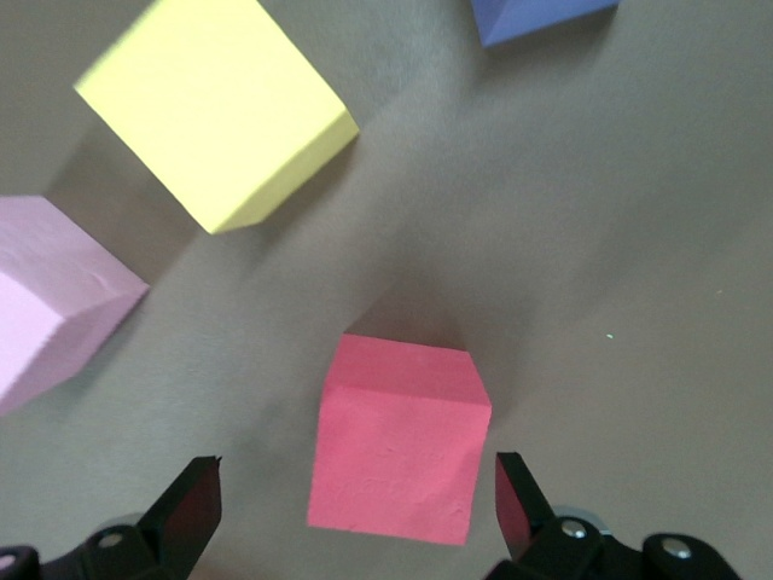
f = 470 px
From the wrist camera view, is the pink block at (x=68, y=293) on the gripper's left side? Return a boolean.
True
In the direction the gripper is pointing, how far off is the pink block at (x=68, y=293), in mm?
Something like 21 mm.
